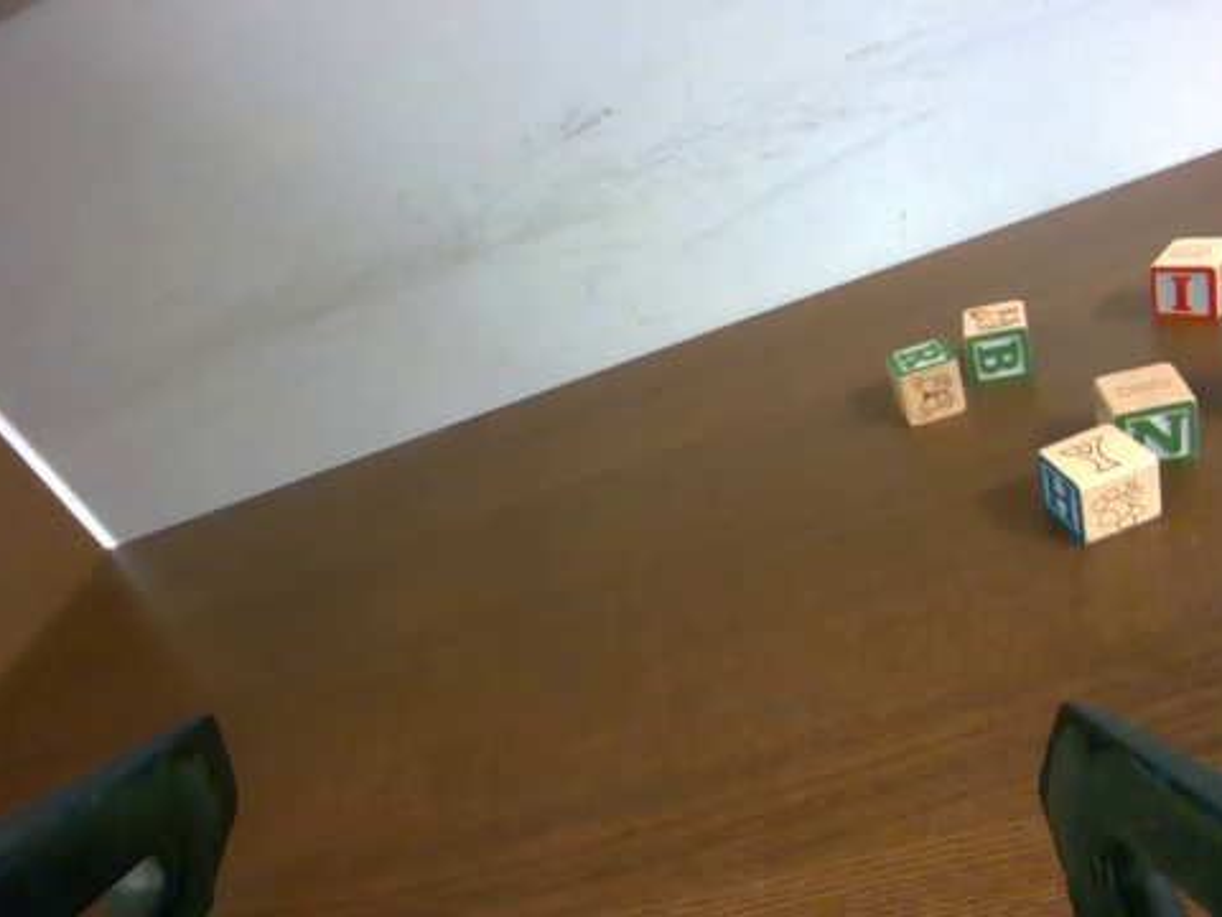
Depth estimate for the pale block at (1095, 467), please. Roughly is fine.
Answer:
The depth is 31 cm.
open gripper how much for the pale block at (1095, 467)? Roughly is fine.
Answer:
4 cm
